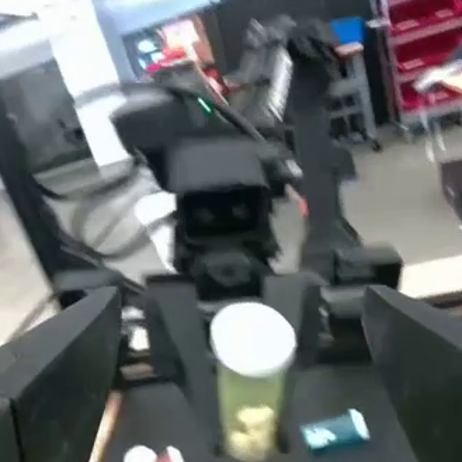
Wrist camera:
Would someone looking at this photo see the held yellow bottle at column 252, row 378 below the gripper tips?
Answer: Yes.
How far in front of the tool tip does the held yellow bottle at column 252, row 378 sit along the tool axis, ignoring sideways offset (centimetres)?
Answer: It's 3 cm.
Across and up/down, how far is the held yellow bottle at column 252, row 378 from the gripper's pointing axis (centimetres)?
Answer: It's 1 cm right and 5 cm down.
